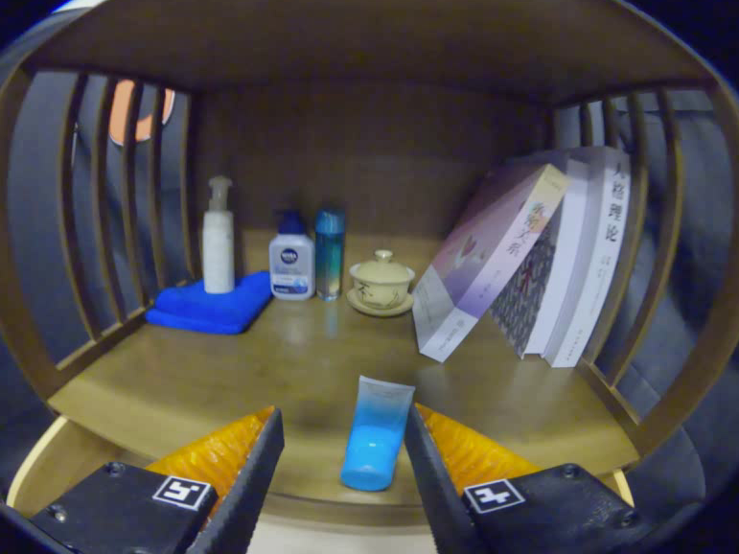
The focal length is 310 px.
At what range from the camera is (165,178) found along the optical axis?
356mm

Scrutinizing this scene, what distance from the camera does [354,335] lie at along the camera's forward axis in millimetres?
337

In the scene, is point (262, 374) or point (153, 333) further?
point (153, 333)

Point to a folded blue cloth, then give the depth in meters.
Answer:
(209, 309), 0.326 meters

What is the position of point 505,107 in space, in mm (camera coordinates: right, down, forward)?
(206, -291, 357)

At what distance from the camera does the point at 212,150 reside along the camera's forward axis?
0.40 metres

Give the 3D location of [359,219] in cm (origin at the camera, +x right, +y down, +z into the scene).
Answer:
(-1.3, -9.3, 43.1)

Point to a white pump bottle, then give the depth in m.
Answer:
(219, 238), 0.400 m

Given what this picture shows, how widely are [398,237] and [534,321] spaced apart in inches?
9.11

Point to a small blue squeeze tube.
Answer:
[377, 433]

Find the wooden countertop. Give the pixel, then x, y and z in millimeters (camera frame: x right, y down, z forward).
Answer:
(297,372), at (-65, 99, 262)

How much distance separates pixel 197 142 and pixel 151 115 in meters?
0.12

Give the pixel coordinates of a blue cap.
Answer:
(291, 223)

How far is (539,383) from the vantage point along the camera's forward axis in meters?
0.25

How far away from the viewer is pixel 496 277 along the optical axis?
250 mm

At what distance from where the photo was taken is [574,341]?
260mm

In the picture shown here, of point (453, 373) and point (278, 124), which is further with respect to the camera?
point (278, 124)

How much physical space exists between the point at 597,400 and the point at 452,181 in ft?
1.18

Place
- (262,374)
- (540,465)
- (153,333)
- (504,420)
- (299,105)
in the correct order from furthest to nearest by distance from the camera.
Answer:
(299,105)
(153,333)
(262,374)
(504,420)
(540,465)

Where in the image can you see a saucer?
[388, 312]

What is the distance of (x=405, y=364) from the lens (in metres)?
0.28

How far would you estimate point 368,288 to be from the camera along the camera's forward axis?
1.222ft

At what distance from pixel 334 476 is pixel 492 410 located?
13.9cm
